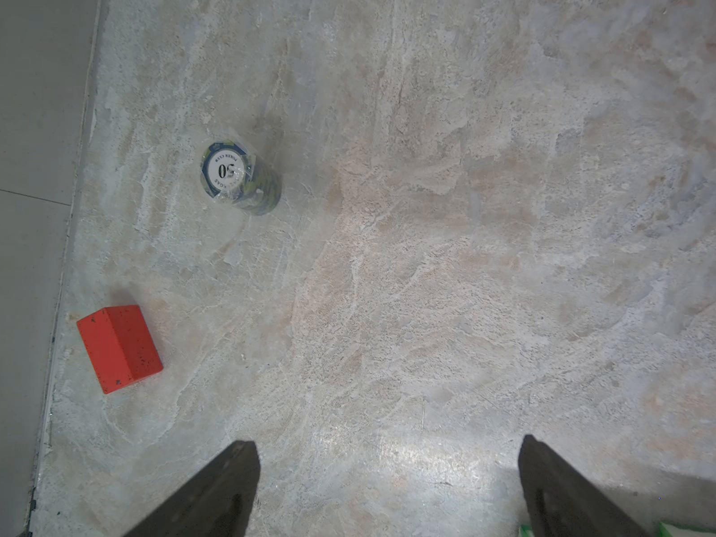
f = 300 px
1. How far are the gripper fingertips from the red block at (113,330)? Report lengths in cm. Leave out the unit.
24.8
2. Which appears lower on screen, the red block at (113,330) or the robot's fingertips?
the robot's fingertips
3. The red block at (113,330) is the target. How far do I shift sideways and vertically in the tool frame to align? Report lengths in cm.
left 21.0, down 4.6
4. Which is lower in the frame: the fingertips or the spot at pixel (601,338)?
the fingertips
